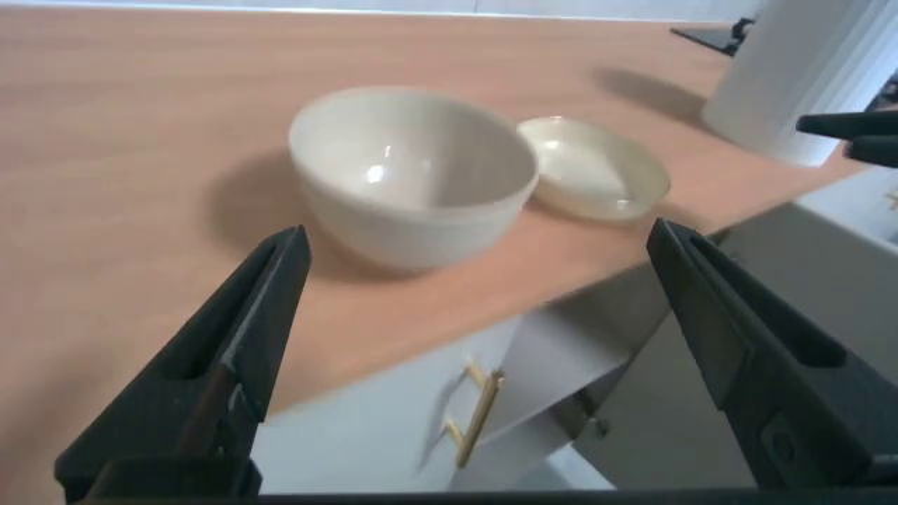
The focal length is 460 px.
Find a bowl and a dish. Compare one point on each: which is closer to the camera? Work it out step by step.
Bowl: at (414, 171), depth ≈ 32.8 cm
Dish: at (597, 166), depth ≈ 44.2 cm
Comparison: 32.8 < 44.2
Answer: bowl
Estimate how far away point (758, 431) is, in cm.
8.4
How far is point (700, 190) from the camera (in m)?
0.450
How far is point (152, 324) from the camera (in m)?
0.212
